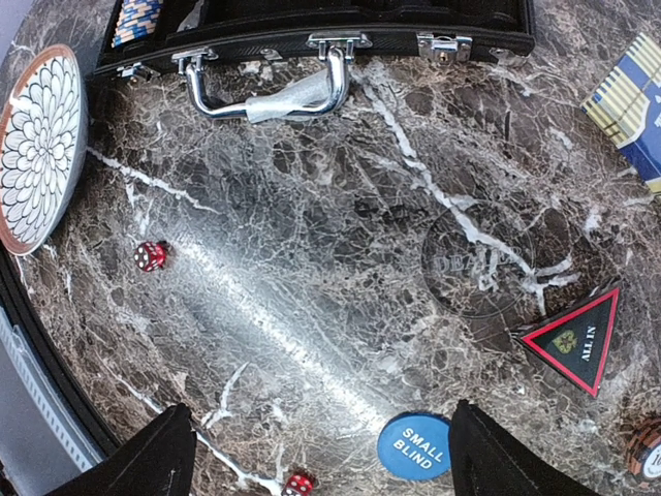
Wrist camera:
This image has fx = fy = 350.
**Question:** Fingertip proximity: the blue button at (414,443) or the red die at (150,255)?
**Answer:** the blue button

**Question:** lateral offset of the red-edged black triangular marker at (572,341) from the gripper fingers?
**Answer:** 12.9 centimetres right

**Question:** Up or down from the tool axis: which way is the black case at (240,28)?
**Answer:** up

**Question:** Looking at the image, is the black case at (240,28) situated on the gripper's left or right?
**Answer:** left

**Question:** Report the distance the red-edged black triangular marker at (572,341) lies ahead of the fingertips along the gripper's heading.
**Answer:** 5.0 centimetres

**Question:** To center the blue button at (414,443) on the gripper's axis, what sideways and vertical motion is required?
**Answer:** 5.4 centimetres right and 9.2 centimetres down

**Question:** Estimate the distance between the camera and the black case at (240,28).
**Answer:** 16.9 centimetres

